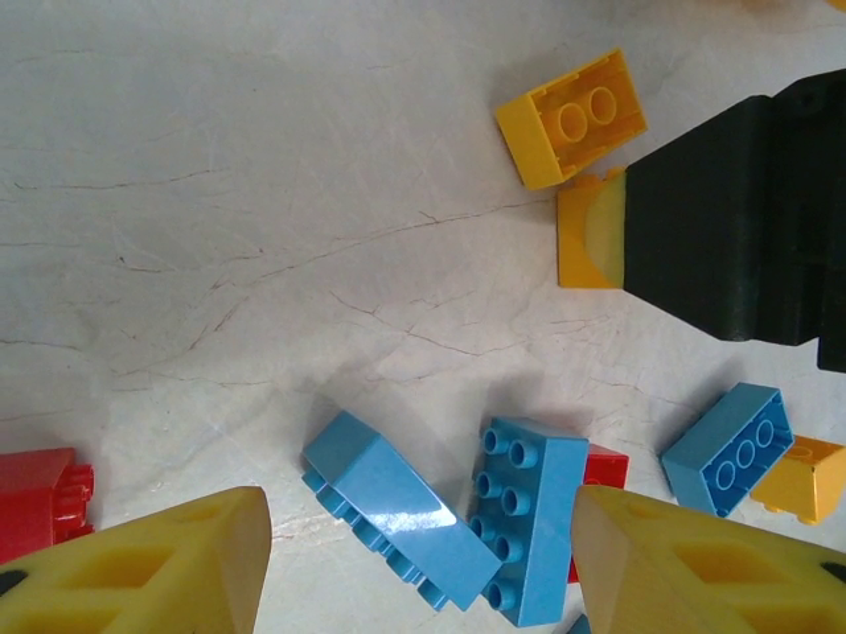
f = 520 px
If the camera pans left, will the red lego @ [45, 489] drift toward the middle of the frame? yes
For a vector drawn from the blue lego @ [362, 481] to the red lego @ [45, 489] in image coordinates, does its horizontal component point left or right? left
